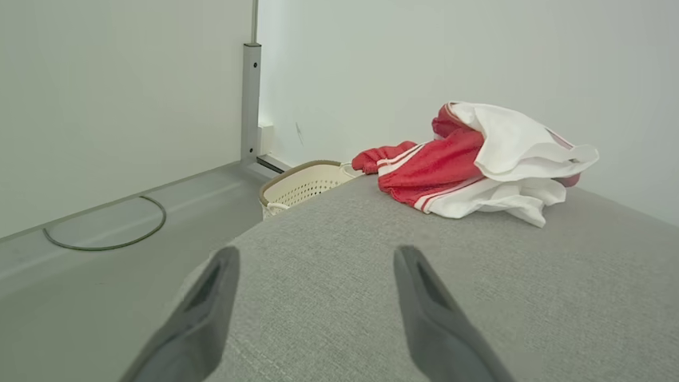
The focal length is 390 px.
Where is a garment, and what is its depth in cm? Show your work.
Pixel: (494, 165)
Opposite edges: (469, 213), (480, 104)
Apparent span = √((480 - 469)² + (213 - 104)²) = 110 px
Actual span ≈ 11.2 cm
Distance = focal length · actual span / apparent span = 390 · 11.2 / 110 = 39.7 cm
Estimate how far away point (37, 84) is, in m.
0.630
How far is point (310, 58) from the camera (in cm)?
94.4
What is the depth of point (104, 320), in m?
0.661
